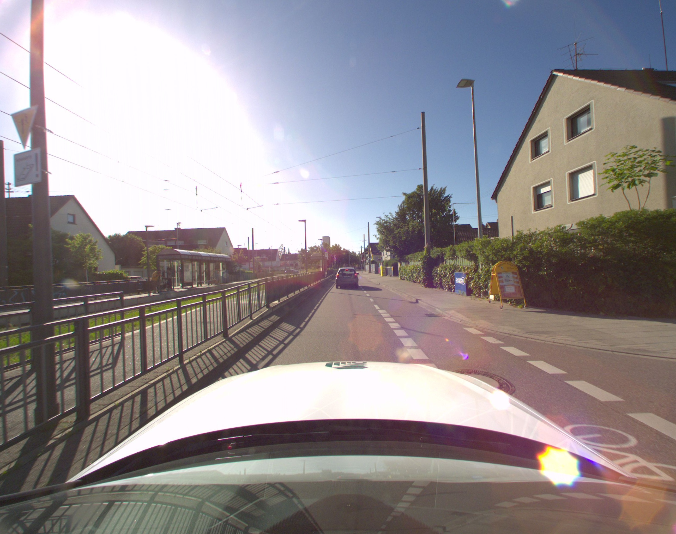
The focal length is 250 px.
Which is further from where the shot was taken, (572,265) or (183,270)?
(183,270)

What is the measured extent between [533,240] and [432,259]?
746 centimetres

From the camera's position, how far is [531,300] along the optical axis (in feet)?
26.5

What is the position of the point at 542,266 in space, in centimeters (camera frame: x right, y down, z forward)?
(602, 1, 761)

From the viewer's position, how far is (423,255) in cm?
1584

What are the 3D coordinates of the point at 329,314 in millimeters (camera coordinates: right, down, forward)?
(-446, 1555, 8158)

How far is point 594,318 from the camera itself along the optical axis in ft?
20.7

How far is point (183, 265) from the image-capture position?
2169 cm

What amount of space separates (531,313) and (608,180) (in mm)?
5775

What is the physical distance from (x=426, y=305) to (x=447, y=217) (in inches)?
605

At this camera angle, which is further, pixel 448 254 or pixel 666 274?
pixel 448 254

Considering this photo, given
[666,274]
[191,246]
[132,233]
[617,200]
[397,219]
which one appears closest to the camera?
[666,274]

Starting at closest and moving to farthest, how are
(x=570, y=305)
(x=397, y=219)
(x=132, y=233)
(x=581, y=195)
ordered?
(x=570, y=305), (x=581, y=195), (x=397, y=219), (x=132, y=233)

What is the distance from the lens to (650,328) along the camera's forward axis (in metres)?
5.39

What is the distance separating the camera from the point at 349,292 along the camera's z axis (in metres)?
15.0

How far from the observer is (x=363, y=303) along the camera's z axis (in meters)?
10.3

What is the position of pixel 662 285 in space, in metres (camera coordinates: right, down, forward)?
(7.63, 0.47, 6.04)

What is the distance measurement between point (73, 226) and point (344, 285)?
3019 centimetres

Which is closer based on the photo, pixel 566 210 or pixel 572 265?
pixel 572 265

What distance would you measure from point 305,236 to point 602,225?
14.8 m

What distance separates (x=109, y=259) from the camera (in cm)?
3037

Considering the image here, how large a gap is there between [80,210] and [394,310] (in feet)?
119

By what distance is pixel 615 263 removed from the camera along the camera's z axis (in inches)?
258
